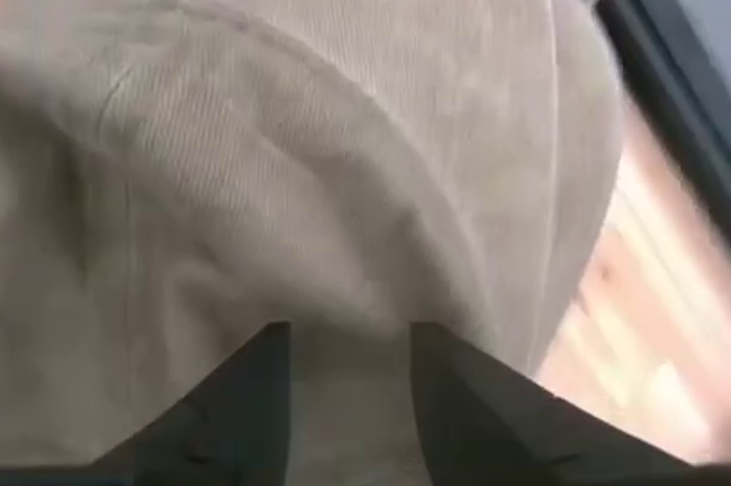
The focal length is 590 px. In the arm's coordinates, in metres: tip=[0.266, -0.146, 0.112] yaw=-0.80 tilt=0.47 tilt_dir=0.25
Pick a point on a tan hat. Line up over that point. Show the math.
Tan hat: pixel (272, 191)
Spot straight below the gripper: (356, 346)
Error right in the picture ≈ -0.016 m
Error up in the picture ≈ 0.029 m
Picture right, in the arm's axes = (cos(yaw), sin(yaw)) = (cos(-0.80), sin(-0.80)) = (0.697, -0.717)
Picture up, in the arm's axes = (-sin(yaw), cos(yaw)) = (0.717, 0.697)
Move = error right × picture right + error up × picture up = -0.016 × (0.697, -0.717) + 0.029 × (0.717, 0.697) = (0.010, 0.032) m
Target = tip + move = (0.266, -0.146) + (0.010, 0.032) = (0.276, -0.114) m
Length of the move = √(0.010² + 0.032²) = 0.034 m
Already lined up (within 0.02 m)? 0.034 ≥ 0.02, so no
